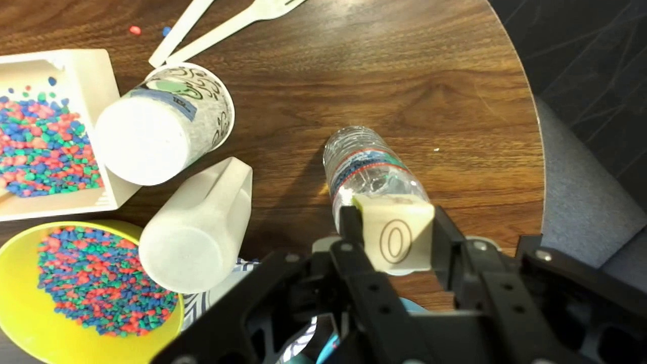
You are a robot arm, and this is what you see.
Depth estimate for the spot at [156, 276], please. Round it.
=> 31cm
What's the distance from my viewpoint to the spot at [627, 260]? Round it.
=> 129cm
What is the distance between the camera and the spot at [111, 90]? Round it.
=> 34cm
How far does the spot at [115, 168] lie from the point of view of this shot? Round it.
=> 26cm
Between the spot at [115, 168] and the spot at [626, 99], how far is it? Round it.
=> 183cm
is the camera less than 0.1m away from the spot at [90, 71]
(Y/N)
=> N
